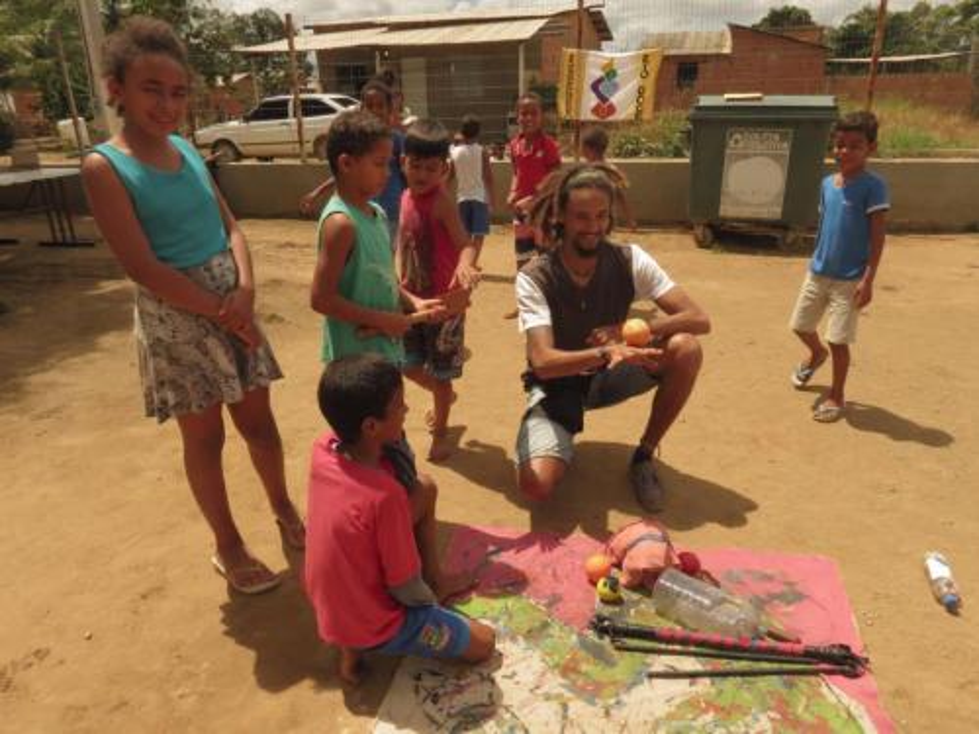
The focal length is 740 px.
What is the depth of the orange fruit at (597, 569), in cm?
268.0
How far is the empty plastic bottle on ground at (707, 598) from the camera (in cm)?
245.3
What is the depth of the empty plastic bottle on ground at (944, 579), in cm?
262.1
